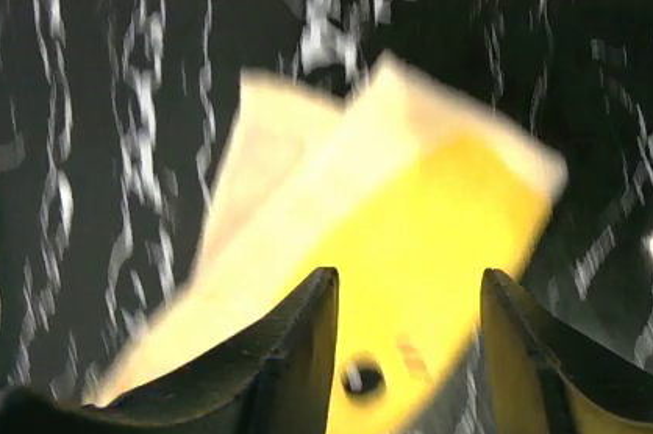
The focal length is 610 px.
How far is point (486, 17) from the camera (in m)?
0.247
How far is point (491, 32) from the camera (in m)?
0.247
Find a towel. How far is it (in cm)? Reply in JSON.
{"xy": [417, 191], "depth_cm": 25.0}
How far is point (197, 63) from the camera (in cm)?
29.2
